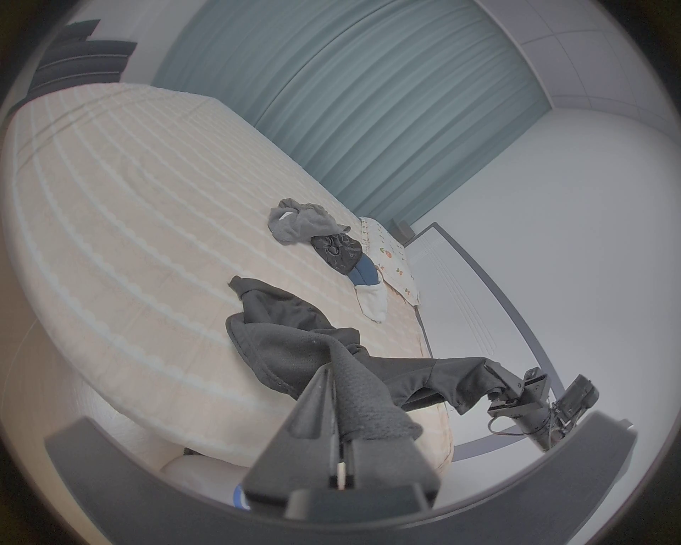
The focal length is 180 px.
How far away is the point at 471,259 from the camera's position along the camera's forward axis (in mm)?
916

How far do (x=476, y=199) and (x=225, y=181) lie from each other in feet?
5.32

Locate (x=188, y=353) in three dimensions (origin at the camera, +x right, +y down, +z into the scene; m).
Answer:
(-0.212, 0.114, 0.199)

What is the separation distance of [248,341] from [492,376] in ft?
1.03

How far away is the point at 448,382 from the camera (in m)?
0.20

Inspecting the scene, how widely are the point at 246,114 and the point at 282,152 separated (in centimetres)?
68.8

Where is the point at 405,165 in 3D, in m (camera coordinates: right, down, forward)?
(0.570, -0.938, 1.430)

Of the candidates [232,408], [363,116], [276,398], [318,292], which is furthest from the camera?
[363,116]

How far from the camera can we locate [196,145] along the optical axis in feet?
1.48

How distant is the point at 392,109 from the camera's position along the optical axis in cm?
115.8

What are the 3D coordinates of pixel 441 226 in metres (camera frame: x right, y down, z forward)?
(0.817, -0.365, 1.347)

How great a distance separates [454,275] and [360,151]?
122.9 centimetres

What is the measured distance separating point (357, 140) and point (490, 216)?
3.856 feet

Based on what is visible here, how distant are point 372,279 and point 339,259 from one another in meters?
0.14

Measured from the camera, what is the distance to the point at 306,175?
45.42 inches

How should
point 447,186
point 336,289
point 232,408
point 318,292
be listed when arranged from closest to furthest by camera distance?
point 232,408 < point 318,292 < point 336,289 < point 447,186

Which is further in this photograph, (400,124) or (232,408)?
(400,124)

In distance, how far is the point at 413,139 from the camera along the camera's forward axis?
4.223 feet

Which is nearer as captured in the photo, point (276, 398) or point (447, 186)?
point (276, 398)

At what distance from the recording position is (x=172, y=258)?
0.25 metres

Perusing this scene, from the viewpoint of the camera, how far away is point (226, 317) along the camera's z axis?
27.6cm

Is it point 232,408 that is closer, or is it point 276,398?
point 232,408

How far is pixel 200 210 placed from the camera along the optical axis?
34.8cm
